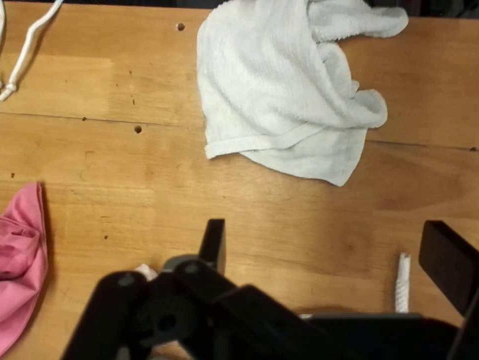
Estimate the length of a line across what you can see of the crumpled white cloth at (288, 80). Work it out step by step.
Actual size ≈ 21.5 cm
Edges: (197, 61), (384, 100)
Size in pixels = √((384 − 197)² + (100 − 61)²) = 191 px
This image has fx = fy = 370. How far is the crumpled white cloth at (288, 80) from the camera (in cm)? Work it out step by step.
Depth = focal length × actual size ÷ size in pixels = 370 × 21.5 ÷ 191 = 41.6 cm
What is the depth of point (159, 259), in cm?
43.2
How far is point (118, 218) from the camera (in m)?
0.439
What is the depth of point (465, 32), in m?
0.404
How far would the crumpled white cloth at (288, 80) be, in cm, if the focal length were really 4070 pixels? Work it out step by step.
Depth = focal length × actual size ÷ size in pixels = 4070 × 21.5 ÷ 191 = 458.1 cm
